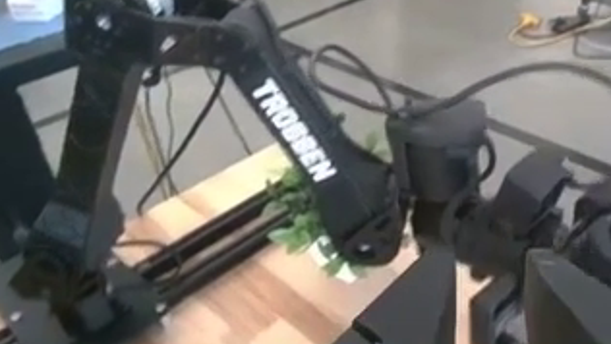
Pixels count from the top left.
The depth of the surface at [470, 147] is 18.0 inches.
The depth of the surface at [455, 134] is 17.7 inches.
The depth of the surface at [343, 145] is 19.8 inches.
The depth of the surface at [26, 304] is 28.9 inches.
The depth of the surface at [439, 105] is 18.8 inches.
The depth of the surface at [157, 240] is 32.2 inches.
